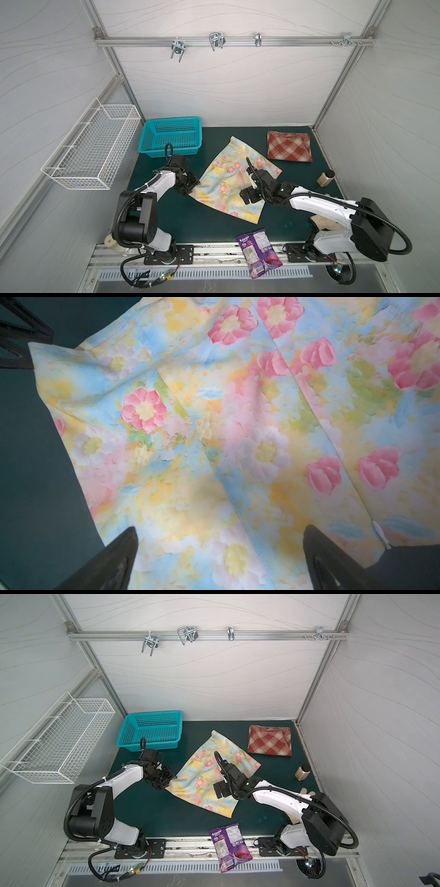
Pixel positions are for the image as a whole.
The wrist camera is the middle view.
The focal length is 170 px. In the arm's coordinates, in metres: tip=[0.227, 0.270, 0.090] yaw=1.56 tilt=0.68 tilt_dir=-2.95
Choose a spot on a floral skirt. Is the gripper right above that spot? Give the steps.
Floral skirt: pixel (232, 425)
Spot straight below the gripper: (229, 511)
Error right in the image ≈ 0.006 m
Error up in the image ≈ 0.081 m
Image right, in the arm's axes = (cos(yaw), sin(yaw)) = (cos(1.56), sin(1.56)) = (0.011, 1.000)
Image up, in the arm's axes = (-sin(yaw), cos(yaw)) = (-1.000, 0.011)
Move = error right × image right + error up × image up = 0.006 × (0.011, 1.000) + 0.081 × (-1.000, 0.011) = (-0.081, 0.007) m
New position = tip + move = (0.227, 0.270) + (-0.081, 0.007) = (0.146, 0.277) m
Distance to move = √((-0.081)² + 0.007²) = 0.081 m
Lined up (within 0.02 m)? 0.081 ≥ 0.02, so no
